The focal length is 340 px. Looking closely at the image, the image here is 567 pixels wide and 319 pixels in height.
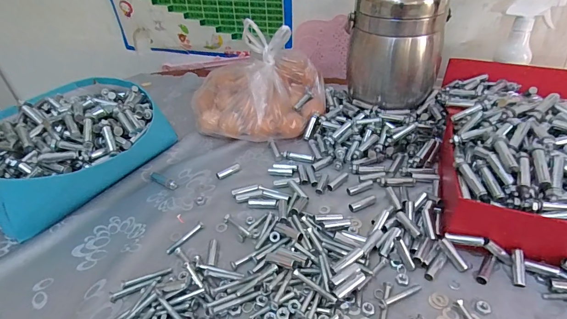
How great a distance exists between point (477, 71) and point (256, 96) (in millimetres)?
410

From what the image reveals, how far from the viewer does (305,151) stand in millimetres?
581

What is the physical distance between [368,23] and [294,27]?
0.246 metres

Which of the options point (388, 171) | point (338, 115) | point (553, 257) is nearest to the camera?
point (553, 257)

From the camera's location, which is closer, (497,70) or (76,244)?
(76,244)

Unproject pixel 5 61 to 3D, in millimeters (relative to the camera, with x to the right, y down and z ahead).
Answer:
(-896, -317, 1099)

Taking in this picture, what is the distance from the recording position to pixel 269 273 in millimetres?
383

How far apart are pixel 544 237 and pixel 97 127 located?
57.1 centimetres

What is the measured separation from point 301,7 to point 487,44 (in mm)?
384

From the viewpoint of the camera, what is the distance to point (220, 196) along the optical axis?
0.502 metres

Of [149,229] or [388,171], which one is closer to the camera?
[149,229]

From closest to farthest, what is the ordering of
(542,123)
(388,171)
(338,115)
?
(542,123) < (388,171) < (338,115)

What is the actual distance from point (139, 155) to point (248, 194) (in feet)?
0.609

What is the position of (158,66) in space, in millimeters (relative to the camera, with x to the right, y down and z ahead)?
(-340, -255, 929)

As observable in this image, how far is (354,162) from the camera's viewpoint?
53.7 centimetres

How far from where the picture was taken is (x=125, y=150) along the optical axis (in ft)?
1.563

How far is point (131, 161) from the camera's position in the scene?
517 mm

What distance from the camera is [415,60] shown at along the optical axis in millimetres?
573

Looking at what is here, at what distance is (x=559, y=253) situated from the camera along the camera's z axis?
36.9cm

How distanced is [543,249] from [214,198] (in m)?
0.409

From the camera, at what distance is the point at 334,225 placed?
1.426 feet

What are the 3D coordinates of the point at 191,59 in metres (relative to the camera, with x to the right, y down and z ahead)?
(-0.240, -0.262, 0.894)

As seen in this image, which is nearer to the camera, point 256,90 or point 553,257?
point 553,257
